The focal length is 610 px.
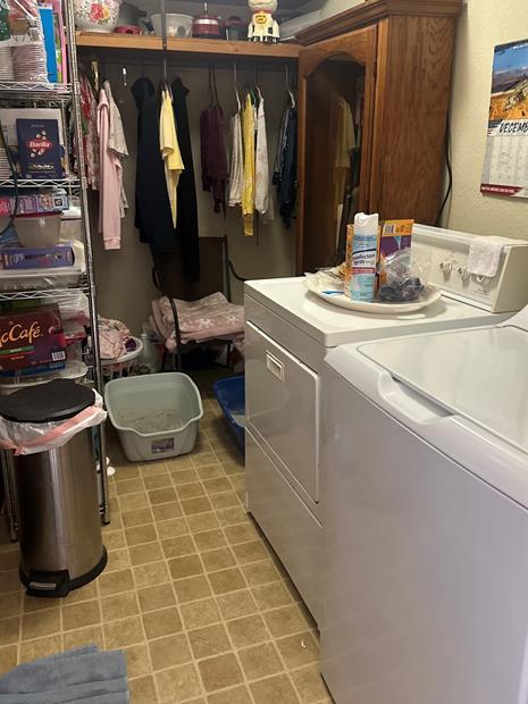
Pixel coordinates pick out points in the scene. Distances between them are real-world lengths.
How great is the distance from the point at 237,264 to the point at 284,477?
82.7 inches

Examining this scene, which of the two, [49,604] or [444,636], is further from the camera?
[49,604]

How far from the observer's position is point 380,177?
2.20 meters

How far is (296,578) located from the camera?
6.36 ft

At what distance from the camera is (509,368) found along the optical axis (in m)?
1.24

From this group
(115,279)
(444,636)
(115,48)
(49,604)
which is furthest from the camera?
(115,279)

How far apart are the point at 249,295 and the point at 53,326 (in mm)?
689

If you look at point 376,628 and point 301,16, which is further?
point 301,16

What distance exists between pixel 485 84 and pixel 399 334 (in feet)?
3.41

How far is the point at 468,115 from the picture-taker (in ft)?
6.95

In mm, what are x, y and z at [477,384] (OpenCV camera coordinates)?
(406, 61, 1150)

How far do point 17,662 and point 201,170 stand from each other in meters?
2.58

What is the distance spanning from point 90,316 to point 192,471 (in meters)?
0.92

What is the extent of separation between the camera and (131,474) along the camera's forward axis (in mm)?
2707

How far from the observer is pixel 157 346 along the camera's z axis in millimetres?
3519

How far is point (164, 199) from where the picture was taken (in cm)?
314

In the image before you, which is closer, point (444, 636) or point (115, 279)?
point (444, 636)

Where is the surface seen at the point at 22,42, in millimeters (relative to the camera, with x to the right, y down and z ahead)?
(-724, -927, 1786)

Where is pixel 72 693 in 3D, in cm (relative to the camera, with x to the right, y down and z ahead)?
(-51, 90, 164)

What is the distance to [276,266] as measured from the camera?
3.86 meters

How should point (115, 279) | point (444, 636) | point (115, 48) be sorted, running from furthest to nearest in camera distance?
point (115, 279), point (115, 48), point (444, 636)

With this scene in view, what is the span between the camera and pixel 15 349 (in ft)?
6.75

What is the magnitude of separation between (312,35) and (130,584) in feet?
7.61
